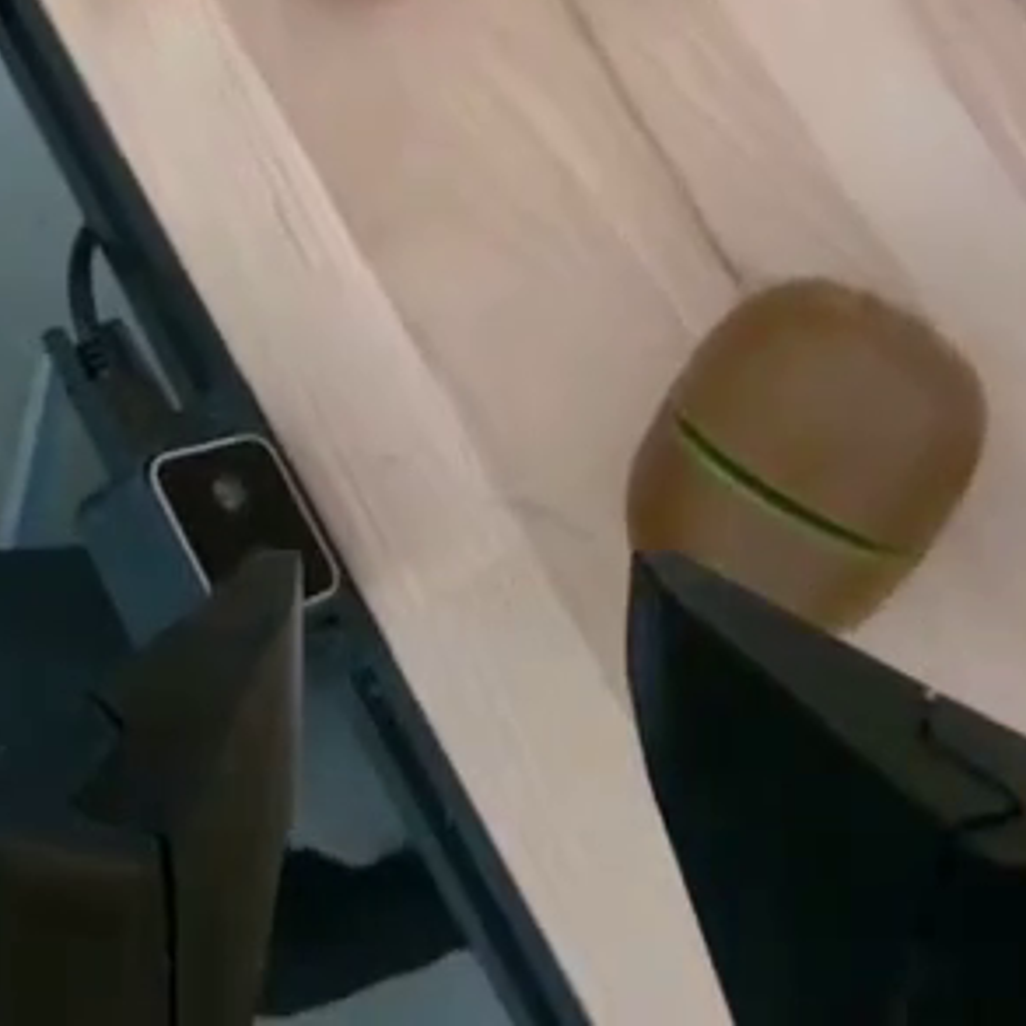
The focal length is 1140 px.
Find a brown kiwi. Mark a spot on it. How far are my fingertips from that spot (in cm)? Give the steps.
Where the fingertips would meet: pixel (460, 596), depth ≈ 10.9 cm
Brown kiwi: pixel (803, 446), depth ≈ 18.6 cm
Ahead = object depth - fingertip depth = 18.6 - 10.9 = 7.7 cm
Right of the fingertips ≈ 6.4 cm
Down from the fingertips ≈ -1.1 cm
Distance = sqrt(ahead^2 + right^2 + down^2) = sqrt(7.7^2 + 6.4^2 + (-1.1)^2) = 10.1 cm
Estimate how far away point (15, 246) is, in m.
1.36
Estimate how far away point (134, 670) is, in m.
0.08
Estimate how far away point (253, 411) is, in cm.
28.4
